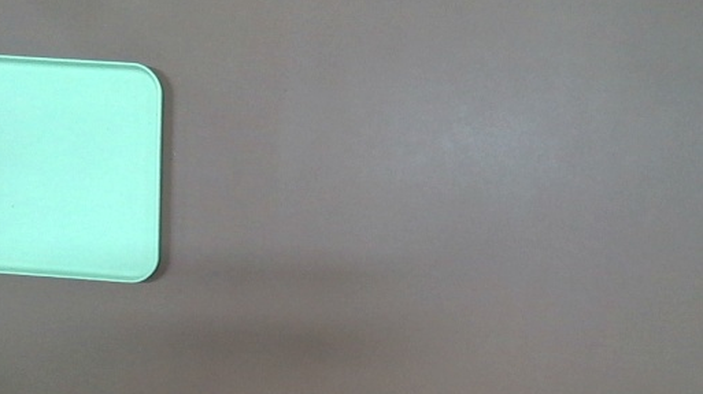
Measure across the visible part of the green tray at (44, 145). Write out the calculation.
True size ~ 26.6 cm
Opposite edges: (41, 275), (45, 59)
Size in the image = sqrt((45 - 41)**2 + (275 - 59)**2) = 216 px
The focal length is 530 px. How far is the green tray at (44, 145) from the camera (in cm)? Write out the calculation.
Depth = focal length * true size / size in the image = 530 * 26.6 / 216 = 65.3 cm
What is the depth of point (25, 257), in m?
0.66
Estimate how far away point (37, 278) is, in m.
0.67
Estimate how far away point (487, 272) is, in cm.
64.9
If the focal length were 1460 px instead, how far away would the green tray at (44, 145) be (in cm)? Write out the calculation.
Depth = focal length * true size / size in the image = 1460 * 26.6 / 216 = 179.8 cm
